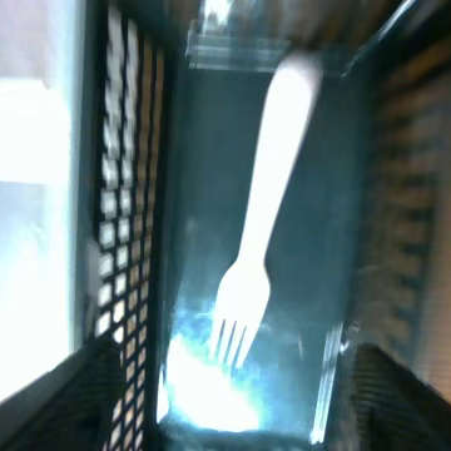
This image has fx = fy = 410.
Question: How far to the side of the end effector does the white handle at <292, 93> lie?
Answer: Roughly 1.1 in right for the white handle at <292, 93>.

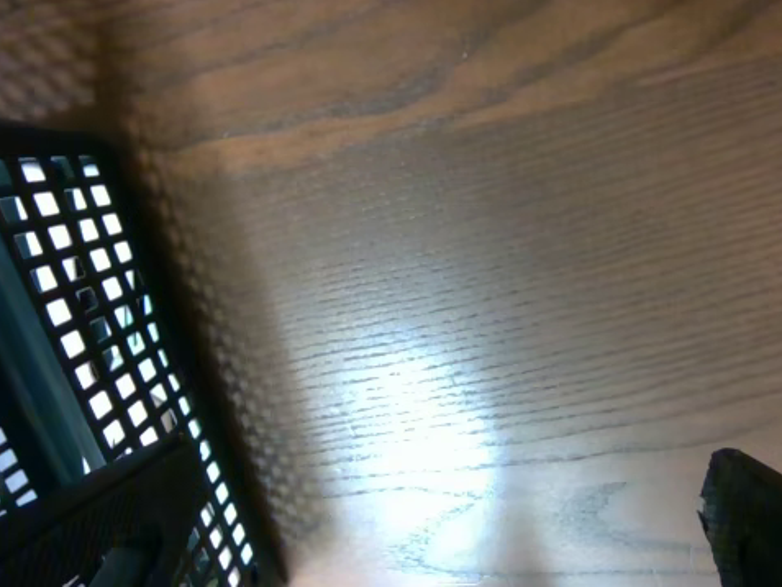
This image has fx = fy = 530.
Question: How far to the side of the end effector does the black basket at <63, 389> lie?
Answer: Roughly 5.1 in left for the black basket at <63, 389>.

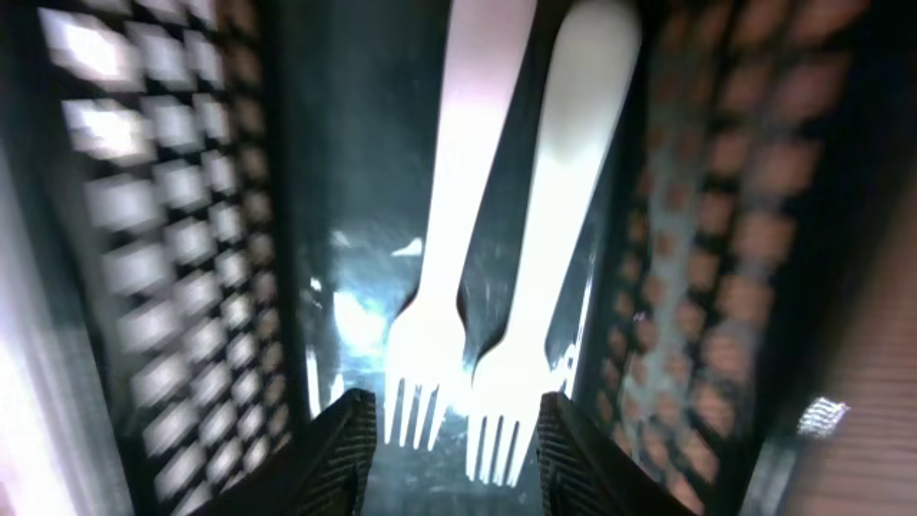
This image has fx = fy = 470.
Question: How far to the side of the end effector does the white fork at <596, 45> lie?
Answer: Roughly 1.5 in right for the white fork at <596, 45>.

